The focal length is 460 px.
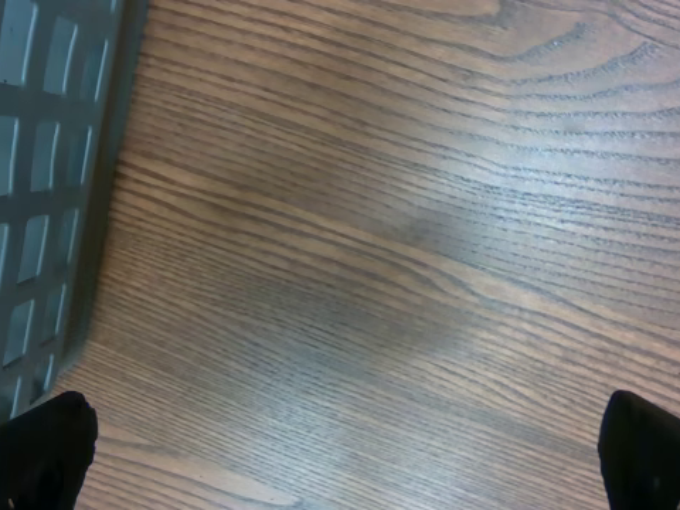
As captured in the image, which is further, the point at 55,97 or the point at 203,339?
the point at 203,339

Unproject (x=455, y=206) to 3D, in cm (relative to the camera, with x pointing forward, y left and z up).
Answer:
(22.9, -5.7, 2.4)

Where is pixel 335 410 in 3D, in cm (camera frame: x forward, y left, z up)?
(25.6, 0.3, -8.6)

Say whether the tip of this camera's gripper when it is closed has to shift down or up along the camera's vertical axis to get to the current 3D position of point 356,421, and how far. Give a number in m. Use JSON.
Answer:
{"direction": "down", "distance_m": 0.059}

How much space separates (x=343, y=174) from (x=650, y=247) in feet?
0.506

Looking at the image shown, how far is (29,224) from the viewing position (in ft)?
0.588

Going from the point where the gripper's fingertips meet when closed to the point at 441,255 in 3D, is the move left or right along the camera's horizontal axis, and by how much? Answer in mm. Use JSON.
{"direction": "right", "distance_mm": 53}

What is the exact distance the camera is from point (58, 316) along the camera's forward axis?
21.5 cm

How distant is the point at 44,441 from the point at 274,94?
0.187 metres

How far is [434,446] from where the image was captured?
9.96 inches

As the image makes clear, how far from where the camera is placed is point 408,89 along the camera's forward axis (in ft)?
0.730

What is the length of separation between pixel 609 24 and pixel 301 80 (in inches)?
5.69

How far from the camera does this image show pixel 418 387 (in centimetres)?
24.8

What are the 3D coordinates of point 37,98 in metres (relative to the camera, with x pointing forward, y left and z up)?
(0.156, 0.103, 0.054)

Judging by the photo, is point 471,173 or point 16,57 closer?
point 16,57

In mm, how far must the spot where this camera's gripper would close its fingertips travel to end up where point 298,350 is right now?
159

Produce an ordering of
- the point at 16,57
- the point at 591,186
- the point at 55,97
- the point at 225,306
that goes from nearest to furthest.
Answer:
1. the point at 16,57
2. the point at 55,97
3. the point at 591,186
4. the point at 225,306

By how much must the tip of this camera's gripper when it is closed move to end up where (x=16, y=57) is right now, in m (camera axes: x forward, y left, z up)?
(0.050, 0.102, 0.097)

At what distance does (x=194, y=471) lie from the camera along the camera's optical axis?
0.274 meters

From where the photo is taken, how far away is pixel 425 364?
9.65 inches

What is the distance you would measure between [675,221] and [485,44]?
0.124m

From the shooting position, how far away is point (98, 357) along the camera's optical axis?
0.877 ft

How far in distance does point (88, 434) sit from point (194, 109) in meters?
0.180

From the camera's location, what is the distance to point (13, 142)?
0.154 m

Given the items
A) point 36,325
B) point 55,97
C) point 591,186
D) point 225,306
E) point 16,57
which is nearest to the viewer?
point 16,57

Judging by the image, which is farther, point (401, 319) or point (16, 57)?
point (401, 319)

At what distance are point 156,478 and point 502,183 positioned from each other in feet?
0.859
